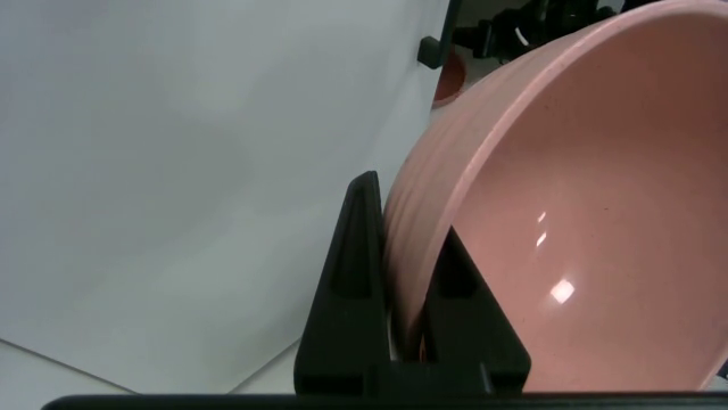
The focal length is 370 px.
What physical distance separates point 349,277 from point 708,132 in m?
0.133

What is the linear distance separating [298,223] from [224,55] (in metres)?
0.190

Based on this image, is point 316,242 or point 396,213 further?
point 316,242

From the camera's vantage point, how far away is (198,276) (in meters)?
0.310

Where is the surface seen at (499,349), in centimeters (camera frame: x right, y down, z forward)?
(2.4, 2.5, 6.7)

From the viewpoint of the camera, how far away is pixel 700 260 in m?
0.141

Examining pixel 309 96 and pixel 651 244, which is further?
pixel 309 96

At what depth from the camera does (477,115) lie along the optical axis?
0.085 meters

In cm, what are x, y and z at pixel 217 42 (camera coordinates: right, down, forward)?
(-7.6, -8.7, 19.4)

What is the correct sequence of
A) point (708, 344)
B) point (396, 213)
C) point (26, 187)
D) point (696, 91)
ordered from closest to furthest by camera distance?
point (396, 213)
point (696, 91)
point (708, 344)
point (26, 187)

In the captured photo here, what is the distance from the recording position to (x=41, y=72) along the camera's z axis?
15.2 centimetres

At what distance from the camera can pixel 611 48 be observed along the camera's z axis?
4.18 inches

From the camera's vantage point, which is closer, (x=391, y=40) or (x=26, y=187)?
(x=26, y=187)

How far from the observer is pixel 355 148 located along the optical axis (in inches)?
13.75

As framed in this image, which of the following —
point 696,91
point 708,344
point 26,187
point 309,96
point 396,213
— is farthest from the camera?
point 309,96

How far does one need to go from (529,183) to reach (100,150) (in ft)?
0.666

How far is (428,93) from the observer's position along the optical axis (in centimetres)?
37.9

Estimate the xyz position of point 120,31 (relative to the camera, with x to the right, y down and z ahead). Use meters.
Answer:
(-0.105, -0.077, 0.161)

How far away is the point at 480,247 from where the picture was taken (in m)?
0.148

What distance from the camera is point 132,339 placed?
30.6 centimetres

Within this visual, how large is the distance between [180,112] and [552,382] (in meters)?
0.219

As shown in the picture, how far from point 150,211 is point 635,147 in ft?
0.830

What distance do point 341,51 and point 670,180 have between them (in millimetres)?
202
